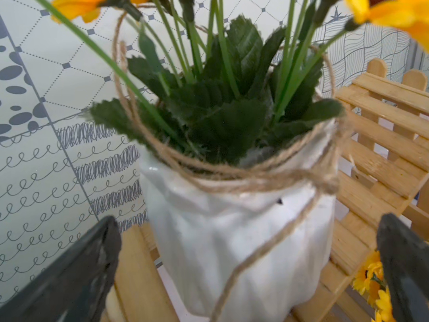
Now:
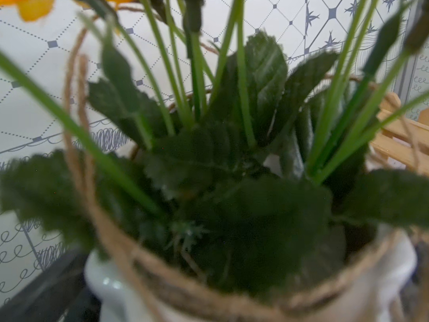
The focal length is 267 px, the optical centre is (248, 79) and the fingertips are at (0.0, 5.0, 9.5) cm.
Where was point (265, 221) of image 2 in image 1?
[238, 133]
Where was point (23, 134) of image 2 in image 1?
[73, 106]
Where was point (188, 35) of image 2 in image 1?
[187, 23]
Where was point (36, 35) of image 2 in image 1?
[91, 30]
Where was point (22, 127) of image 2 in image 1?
[71, 101]
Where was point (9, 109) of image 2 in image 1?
[61, 86]
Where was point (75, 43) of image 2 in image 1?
[114, 34]
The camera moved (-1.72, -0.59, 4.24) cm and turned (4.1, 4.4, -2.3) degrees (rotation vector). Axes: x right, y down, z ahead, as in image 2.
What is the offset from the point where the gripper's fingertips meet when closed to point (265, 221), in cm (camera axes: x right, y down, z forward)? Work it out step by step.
Match in image 1: (238, 133)
Lens distortion: small
Corrected for the turn = (238, 133) rotated by (-4.1, -4.4, 2.3) degrees = (214, 153)
Shift in y = 153 − 221 = -68 px
Pixels from centre = 153 − 79 = 74 px
Depth = (focal length × move down − pixels from centre × move ahead) / shift = (267 × (-0.59) − 74 × 4.24) / (-68) = (-157.53 − 313.76) / (-68) = -471.29 / (-68) = 6.9 cm
Right of the camera ≈ 0.4 cm
Down from the camera ≈ 3.4 cm
From the fingertips = (right, down, depth) − fingertips = (0.4, 3.4, 6.9) − (0.0, 5.0, 9.5) = (0.4, -1.6, -2.6) cm
Would closing now pinch that exact spot? no
